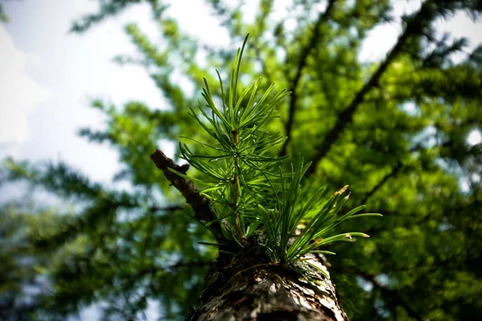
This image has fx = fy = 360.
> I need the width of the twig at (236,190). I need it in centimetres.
about 0.2 cm
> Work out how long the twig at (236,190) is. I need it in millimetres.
about 55 mm
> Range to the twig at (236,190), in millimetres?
about 185 mm
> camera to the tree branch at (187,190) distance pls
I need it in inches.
about 7.5 in
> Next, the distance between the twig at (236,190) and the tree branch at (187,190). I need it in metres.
about 0.027 m
